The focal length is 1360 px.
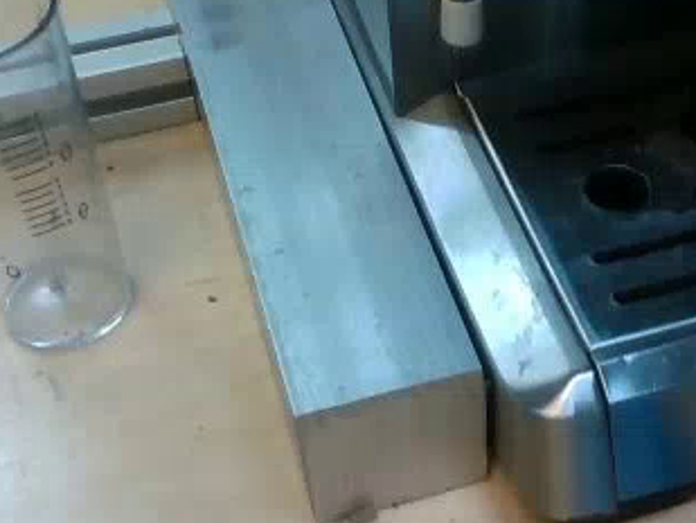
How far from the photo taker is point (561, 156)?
0.396 m

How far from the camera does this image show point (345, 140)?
0.419 metres

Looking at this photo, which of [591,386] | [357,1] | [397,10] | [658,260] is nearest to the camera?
[591,386]

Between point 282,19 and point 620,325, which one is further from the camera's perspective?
point 282,19

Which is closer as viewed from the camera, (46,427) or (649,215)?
(649,215)

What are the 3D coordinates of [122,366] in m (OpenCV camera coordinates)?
(-0.069, 0.033, 0.433)

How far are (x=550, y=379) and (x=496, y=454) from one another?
0.044 m

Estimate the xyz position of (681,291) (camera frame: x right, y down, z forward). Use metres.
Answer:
(0.088, 0.008, 0.356)

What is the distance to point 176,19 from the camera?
1.571 feet

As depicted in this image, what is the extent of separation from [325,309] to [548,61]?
11.3 centimetres

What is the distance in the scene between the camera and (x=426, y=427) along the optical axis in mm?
362

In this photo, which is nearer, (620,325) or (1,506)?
(620,325)

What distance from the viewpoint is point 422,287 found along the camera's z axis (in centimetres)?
37.4

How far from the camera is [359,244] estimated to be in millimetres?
388

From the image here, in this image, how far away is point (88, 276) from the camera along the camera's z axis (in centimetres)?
42.4

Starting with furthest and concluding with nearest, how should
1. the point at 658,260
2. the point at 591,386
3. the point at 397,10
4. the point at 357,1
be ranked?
the point at 357,1, the point at 397,10, the point at 658,260, the point at 591,386

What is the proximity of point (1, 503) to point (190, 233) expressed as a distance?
113mm

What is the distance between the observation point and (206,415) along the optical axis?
416 mm

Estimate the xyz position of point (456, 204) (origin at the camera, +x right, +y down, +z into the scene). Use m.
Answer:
(0.031, -0.017, 0.394)

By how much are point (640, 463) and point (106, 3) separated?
0.312m

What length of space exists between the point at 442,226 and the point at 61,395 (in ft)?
0.426

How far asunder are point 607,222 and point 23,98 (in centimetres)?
15.8

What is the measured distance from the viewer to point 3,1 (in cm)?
39.4
